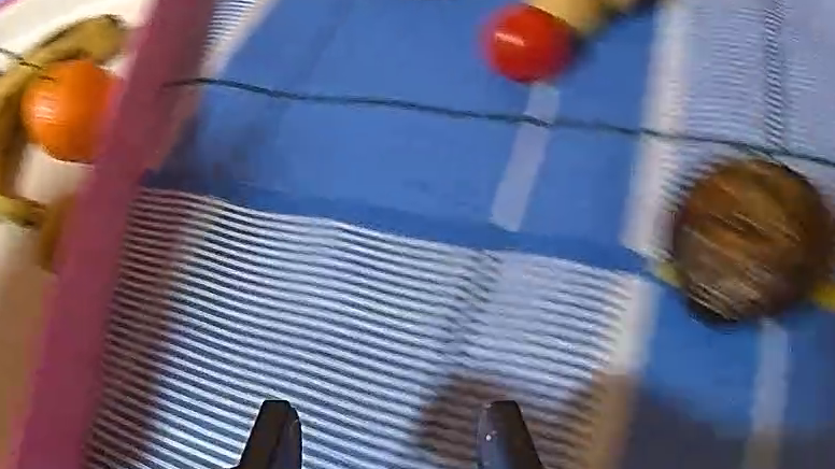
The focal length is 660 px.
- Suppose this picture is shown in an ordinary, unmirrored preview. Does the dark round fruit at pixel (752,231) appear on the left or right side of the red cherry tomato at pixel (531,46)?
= right
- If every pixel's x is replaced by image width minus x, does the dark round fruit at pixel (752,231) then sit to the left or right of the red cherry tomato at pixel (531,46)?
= left
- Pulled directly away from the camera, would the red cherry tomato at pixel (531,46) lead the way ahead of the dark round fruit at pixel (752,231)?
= yes
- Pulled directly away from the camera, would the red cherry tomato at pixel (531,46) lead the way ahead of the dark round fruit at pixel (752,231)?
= yes
